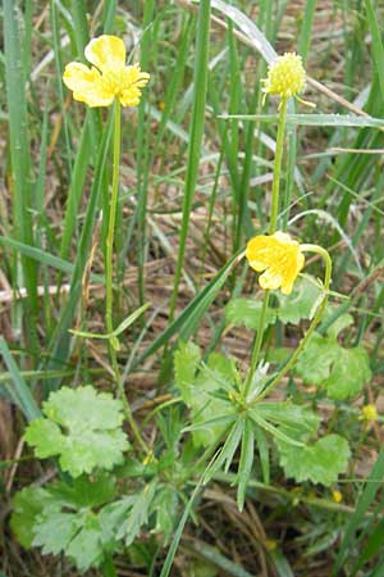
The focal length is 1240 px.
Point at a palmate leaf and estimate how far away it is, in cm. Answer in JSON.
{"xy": [65, 518], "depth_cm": 40.9}
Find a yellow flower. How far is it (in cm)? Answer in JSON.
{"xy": [105, 75], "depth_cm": 32.5}
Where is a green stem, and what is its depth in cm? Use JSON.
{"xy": [110, 273], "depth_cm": 34.2}
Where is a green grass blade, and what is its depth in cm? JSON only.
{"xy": [80, 260], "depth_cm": 40.1}
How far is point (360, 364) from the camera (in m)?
0.414
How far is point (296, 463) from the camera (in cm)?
41.8
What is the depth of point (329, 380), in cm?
41.2
